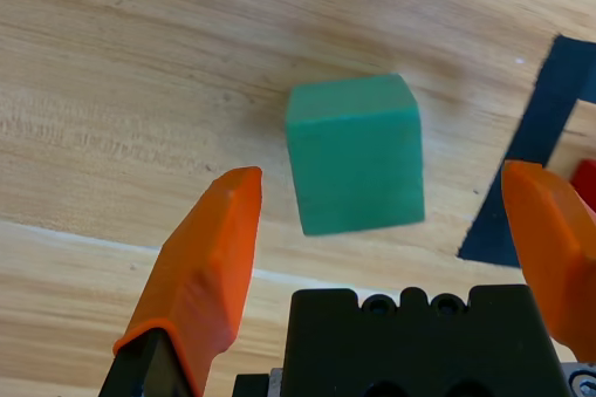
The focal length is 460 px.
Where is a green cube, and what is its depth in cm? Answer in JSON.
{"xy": [355, 153], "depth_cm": 13.9}
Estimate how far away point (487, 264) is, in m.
0.21
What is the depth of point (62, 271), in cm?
19.8
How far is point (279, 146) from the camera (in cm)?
18.0
